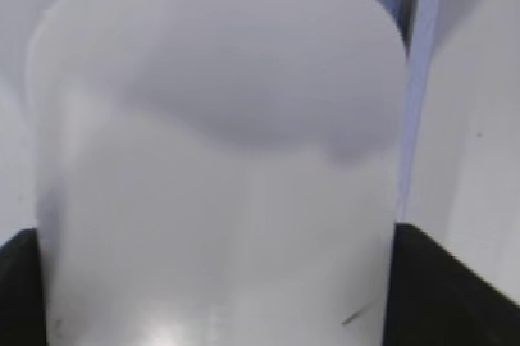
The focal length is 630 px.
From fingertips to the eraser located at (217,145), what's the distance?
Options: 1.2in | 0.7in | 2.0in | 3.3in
1.2in
